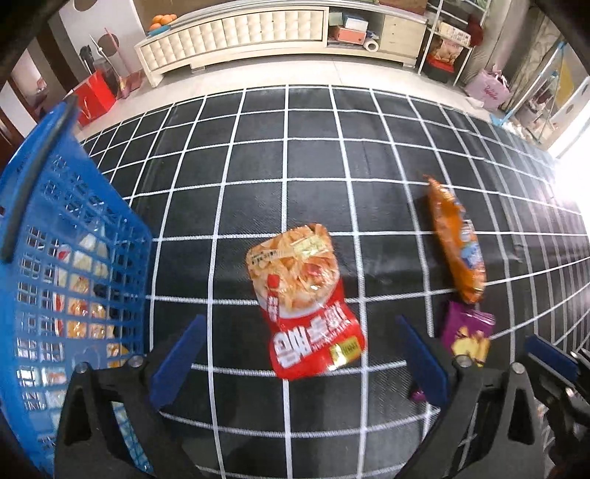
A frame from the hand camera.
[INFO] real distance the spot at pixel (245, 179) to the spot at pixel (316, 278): 10.5 cm
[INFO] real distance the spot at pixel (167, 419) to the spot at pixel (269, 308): 13.4 cm
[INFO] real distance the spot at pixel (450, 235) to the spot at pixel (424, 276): 3.8 cm
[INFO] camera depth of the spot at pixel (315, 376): 13.4 cm
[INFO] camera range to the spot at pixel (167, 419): 11.9 cm
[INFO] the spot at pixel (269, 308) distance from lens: 13.8 cm
